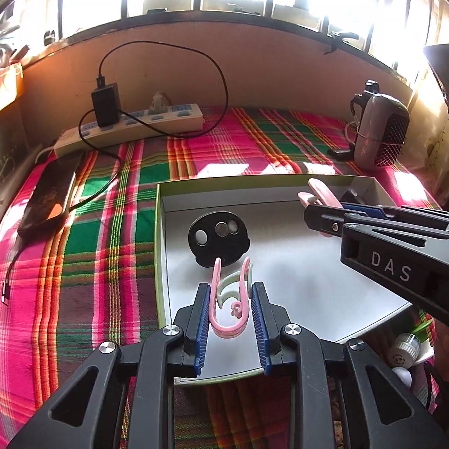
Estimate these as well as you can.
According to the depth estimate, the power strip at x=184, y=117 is 28.4 cm from the camera.
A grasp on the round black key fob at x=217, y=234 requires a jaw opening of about 4.6 cm.
